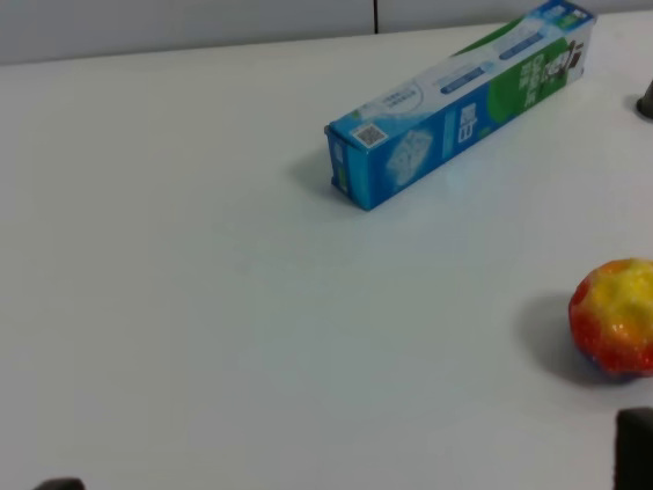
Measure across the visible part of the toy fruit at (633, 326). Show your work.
True size ~ 6.4 cm
Opposite edges: (633, 258), (633, 374)
Size in the image = 374 - 258 = 116 px
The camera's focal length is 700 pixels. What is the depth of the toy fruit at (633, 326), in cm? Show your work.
Depth = focal length * true size / size in the image = 700 * 6.4 / 116 = 38.6 cm
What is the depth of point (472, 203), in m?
0.513
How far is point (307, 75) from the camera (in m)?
0.618
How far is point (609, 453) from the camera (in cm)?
38.7
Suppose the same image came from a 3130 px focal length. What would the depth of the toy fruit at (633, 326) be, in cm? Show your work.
Depth = focal length * true size / size in the image = 3130 * 6.4 / 116 = 172.7 cm
